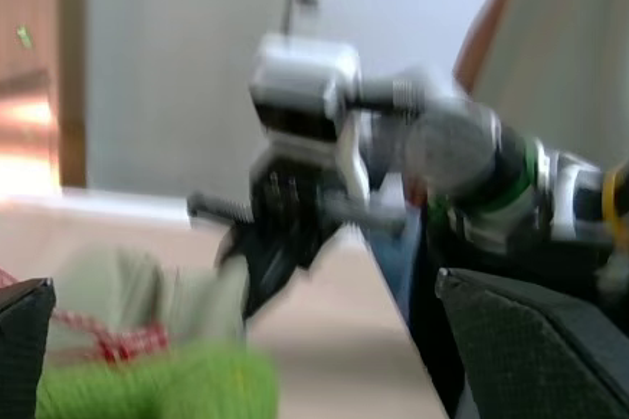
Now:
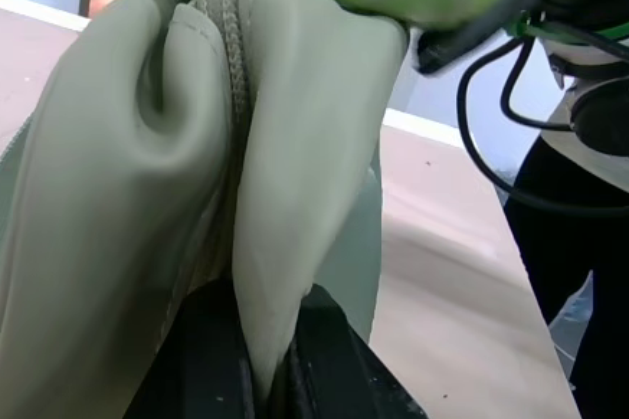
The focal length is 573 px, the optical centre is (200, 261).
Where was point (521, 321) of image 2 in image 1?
out of view
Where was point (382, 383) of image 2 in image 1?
on the gripper
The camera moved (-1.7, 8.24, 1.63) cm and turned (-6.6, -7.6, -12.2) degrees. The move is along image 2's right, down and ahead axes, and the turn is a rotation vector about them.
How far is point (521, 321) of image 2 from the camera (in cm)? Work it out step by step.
Match in image 1: out of view, so can't triangulate
Depth by eye ≈ 35.3 cm
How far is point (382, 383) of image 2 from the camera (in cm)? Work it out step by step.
Match in image 1: it moves with the camera, so can't triangulate
Depth by eye ≈ 6.4 cm
